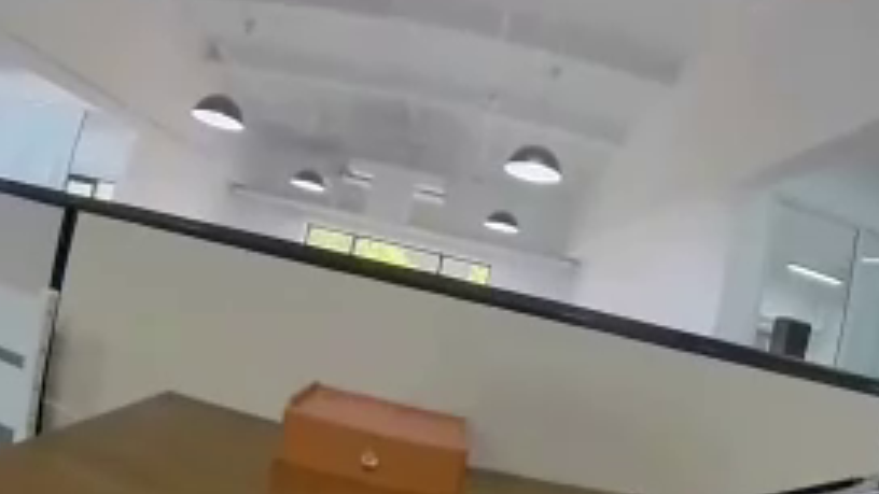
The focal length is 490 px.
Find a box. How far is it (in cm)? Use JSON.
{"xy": [373, 443], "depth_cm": 59.2}
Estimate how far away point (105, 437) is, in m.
0.485
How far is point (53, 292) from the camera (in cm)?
62.8
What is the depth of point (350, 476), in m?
0.591
